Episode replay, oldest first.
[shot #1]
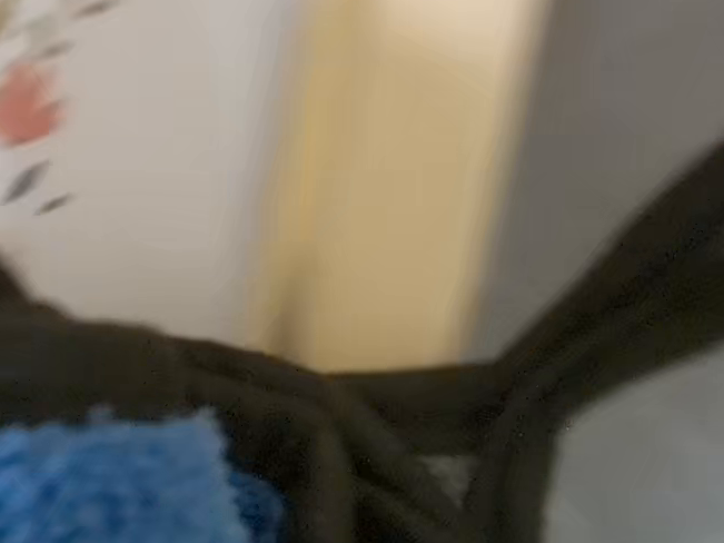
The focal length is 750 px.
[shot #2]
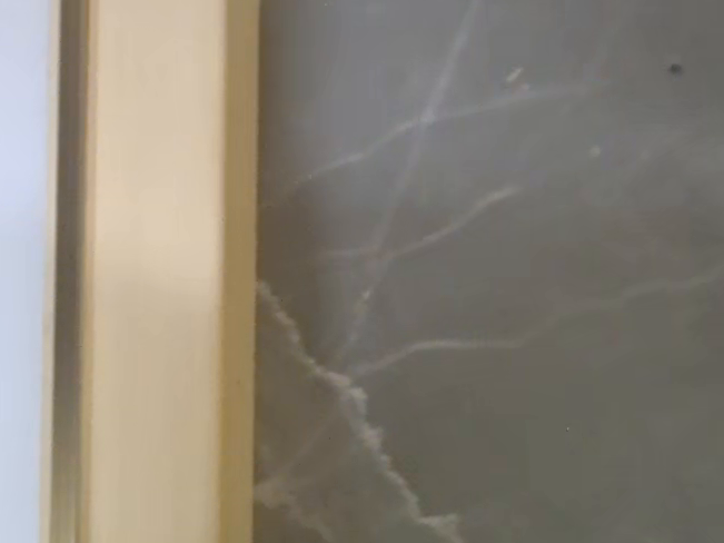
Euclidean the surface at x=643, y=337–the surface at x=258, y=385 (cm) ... 4.3
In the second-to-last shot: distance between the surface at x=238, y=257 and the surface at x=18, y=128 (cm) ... 4.0
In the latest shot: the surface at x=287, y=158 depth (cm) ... 10.1
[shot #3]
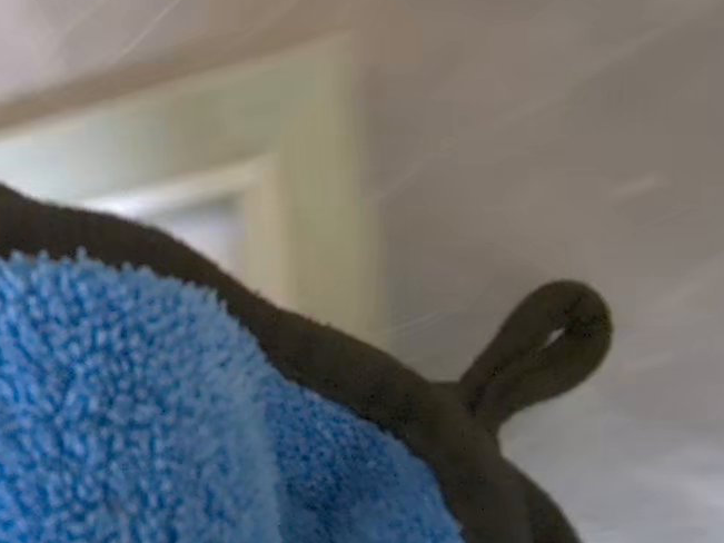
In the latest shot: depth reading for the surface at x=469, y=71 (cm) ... 17.7
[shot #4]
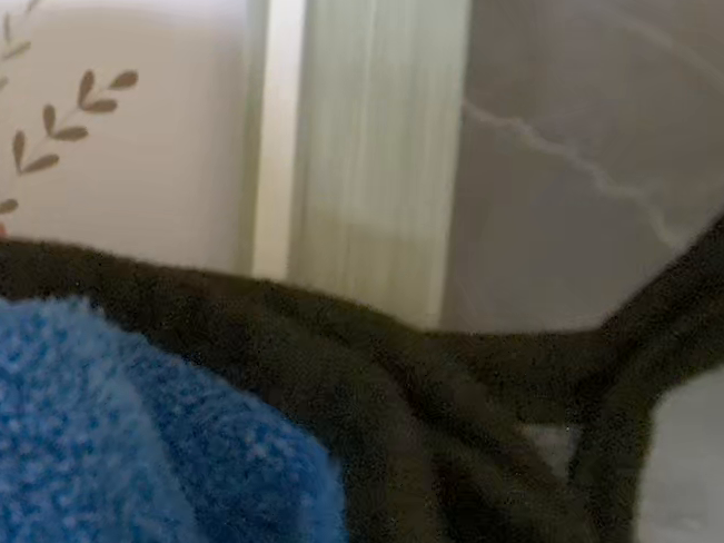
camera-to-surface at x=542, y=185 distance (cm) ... 11.5
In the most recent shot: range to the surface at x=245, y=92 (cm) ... 11.0
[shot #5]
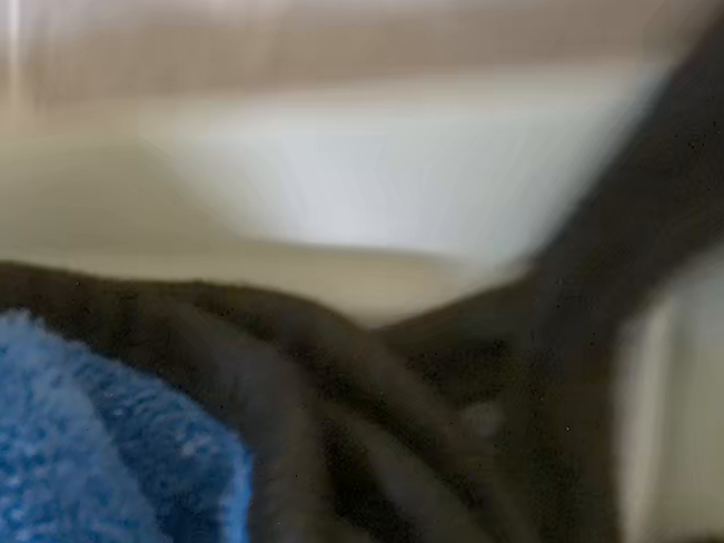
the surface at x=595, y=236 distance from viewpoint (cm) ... 9.4
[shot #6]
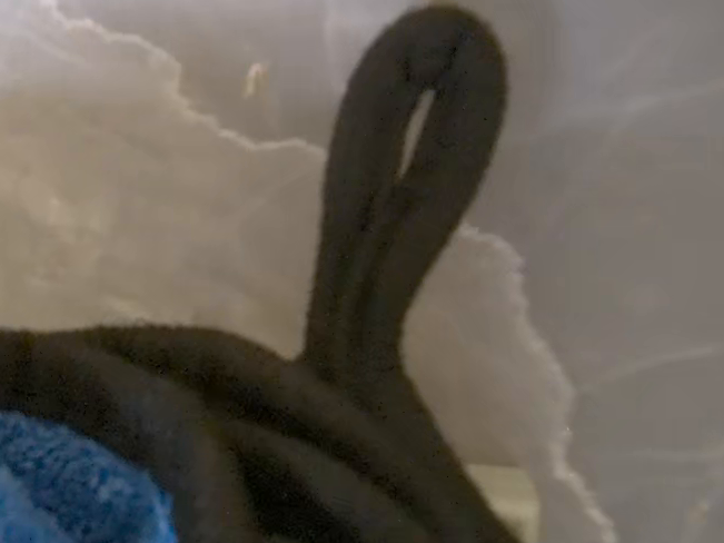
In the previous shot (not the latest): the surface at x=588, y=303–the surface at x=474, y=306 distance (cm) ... 1.1
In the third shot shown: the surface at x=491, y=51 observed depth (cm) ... 17.8
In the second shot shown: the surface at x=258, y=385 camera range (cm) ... 9.8
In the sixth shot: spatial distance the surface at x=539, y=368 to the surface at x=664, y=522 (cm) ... 2.2
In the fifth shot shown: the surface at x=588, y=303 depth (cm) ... 9.3
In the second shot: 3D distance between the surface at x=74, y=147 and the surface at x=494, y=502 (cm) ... 6.5
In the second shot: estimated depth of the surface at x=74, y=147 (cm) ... 9.0
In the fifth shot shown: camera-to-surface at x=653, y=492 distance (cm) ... 9.3
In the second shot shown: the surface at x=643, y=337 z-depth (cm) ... 10.0
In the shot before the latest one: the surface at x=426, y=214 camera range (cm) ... 9.9
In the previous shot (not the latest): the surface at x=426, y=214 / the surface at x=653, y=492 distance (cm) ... 3.7
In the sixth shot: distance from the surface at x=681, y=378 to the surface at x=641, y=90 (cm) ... 3.1
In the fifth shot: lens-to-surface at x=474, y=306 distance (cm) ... 9.6
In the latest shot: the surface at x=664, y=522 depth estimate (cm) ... 10.3
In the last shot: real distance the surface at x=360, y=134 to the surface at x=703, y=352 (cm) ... 4.5
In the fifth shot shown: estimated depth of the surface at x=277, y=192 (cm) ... 10.3
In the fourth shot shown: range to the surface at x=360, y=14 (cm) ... 10.6
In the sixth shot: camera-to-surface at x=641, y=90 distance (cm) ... 10.5
